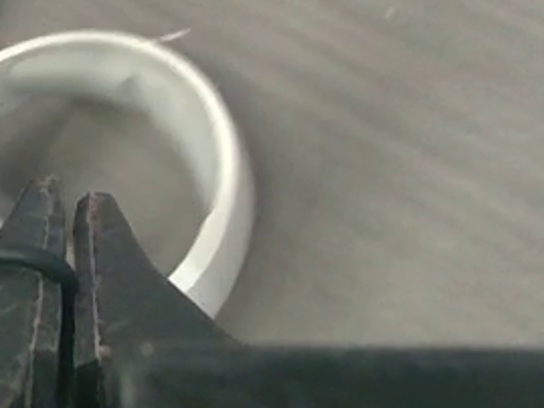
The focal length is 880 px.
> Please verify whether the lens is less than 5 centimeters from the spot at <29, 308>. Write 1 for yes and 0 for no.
0
